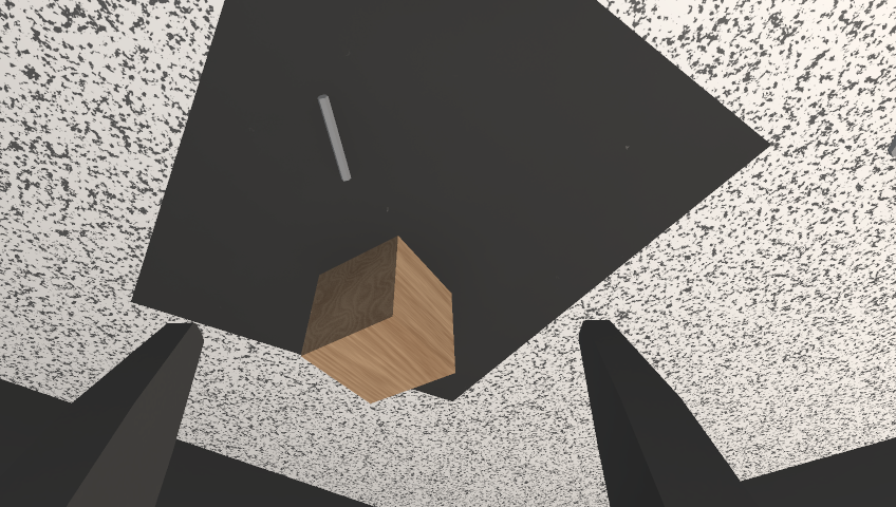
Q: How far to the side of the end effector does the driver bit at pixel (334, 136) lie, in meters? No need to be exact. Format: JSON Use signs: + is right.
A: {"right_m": -0.03}
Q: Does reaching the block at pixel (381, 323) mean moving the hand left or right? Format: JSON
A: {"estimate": "left"}
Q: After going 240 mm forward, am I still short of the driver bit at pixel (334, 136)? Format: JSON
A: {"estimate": false}
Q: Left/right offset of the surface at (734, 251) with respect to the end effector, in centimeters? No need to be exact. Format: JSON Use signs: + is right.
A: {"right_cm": 17}
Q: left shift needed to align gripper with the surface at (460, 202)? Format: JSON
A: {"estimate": false}
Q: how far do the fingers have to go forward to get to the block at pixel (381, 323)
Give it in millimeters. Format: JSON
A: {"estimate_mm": 64}
